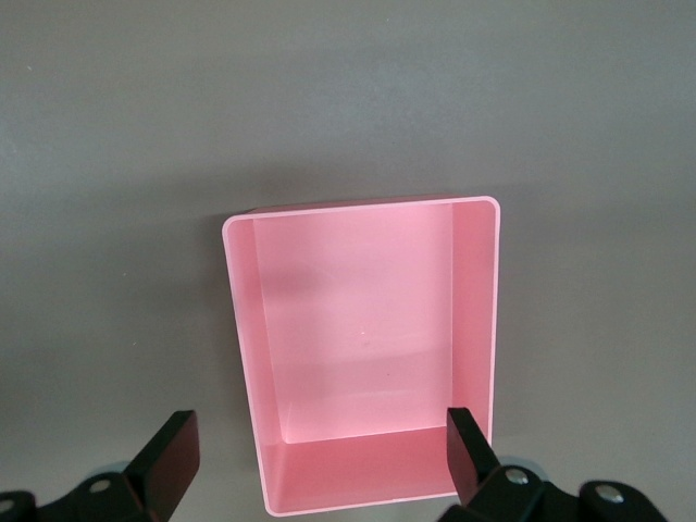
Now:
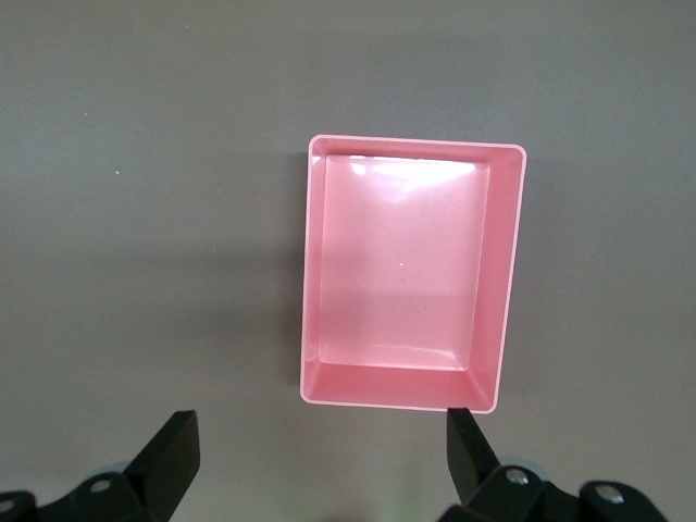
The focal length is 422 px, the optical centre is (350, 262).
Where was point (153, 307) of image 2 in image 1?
[76, 418]
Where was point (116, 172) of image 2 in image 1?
out of view
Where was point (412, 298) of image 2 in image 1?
[381, 362]
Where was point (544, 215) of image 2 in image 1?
[520, 250]
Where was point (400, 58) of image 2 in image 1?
[327, 84]
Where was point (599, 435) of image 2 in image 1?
[595, 463]
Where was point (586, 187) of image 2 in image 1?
[565, 212]
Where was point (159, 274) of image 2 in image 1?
[73, 381]
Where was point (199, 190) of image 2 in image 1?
[101, 279]
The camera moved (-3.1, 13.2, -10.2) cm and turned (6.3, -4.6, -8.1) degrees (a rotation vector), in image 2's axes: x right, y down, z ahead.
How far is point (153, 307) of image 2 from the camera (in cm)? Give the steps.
Same point in image 1: (76, 418)
Lens distortion: small
Corrected for the turn = (76, 418) rotated by (-6.3, 4.6, 8.1) degrees = (90, 425)
Disparity in y = 425 - 307 = 118 px
Pixels from centre = 425 - 262 = 163 px
Depth = (focal length * move down - pixels from centre * move ahead) / disparity = (422 * 13.2 - 163 * (-10.2)) / 118 = (5570.4 - (-1662.6)) / 118 = 7233 / 118 = 61.3 cm
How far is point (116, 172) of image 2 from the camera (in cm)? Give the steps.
Same point in image 1: out of view, so can't triangulate
Depth by eye ~ 57.6 cm
